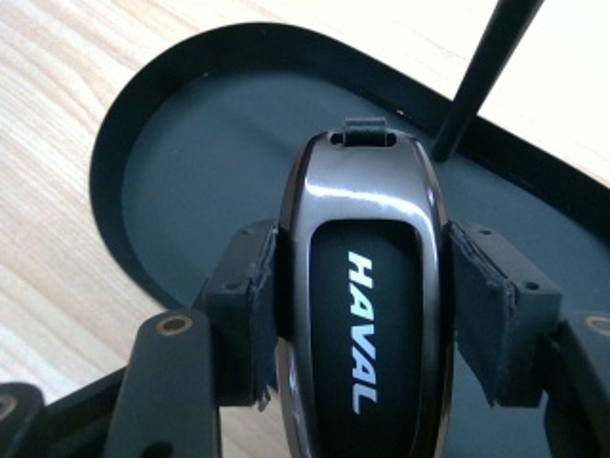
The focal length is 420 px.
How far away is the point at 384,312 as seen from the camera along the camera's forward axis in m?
0.086

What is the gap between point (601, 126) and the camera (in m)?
0.217

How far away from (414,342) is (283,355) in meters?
0.029

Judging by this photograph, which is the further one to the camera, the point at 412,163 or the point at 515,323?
the point at 412,163

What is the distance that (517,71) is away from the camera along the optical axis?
23.0 cm

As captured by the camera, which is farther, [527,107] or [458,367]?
[527,107]

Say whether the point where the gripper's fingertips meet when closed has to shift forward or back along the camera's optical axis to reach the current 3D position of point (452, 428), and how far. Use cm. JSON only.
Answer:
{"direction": "forward", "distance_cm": 7.1}

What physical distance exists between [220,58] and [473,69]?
5.80 inches

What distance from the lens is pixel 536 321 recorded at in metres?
0.067

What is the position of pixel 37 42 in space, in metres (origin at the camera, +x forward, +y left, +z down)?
(0.263, 0.165, -0.115)

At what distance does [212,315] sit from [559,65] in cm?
25.1

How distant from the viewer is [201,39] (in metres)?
0.224

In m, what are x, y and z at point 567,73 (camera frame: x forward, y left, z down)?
(0.227, -0.150, -0.089)

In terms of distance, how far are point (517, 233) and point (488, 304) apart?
0.150 meters

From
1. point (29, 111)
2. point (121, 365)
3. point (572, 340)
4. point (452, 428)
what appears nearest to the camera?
point (572, 340)

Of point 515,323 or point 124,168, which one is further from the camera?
point 124,168

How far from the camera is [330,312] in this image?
0.087 m

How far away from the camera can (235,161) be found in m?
0.229

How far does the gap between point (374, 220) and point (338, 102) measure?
0.161m

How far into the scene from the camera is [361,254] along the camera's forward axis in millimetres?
88

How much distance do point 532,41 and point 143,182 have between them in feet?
0.777

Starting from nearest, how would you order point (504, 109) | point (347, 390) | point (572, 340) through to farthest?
point (572, 340)
point (347, 390)
point (504, 109)

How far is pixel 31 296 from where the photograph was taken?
21.8cm

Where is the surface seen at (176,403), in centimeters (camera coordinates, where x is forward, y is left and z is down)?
(5.3, 1.6, 2.2)

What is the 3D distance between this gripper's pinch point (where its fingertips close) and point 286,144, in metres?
0.131

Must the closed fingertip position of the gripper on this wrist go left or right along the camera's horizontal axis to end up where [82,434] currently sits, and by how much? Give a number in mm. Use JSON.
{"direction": "left", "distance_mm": 47}

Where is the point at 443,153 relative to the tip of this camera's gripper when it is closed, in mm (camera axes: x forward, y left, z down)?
(100, -57, -46)
